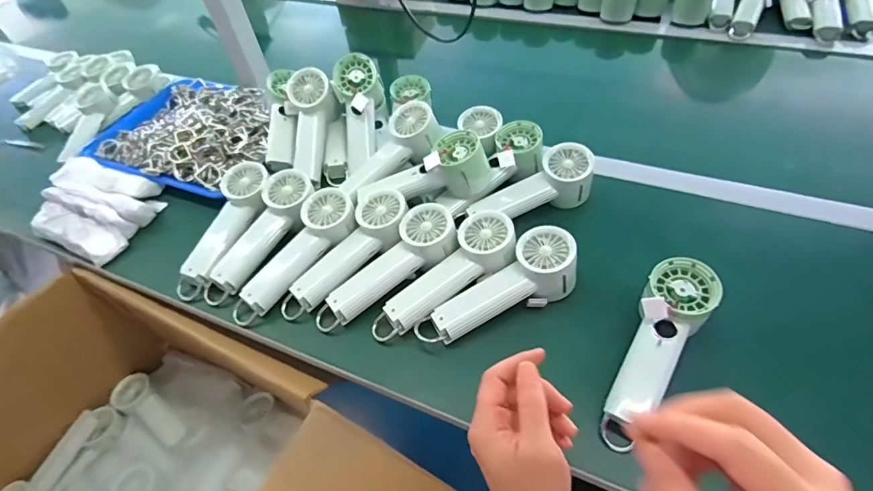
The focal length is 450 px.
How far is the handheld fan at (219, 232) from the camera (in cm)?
58.5
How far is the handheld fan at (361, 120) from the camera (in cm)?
67.8
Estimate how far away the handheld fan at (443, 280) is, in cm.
50.7
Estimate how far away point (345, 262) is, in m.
0.527
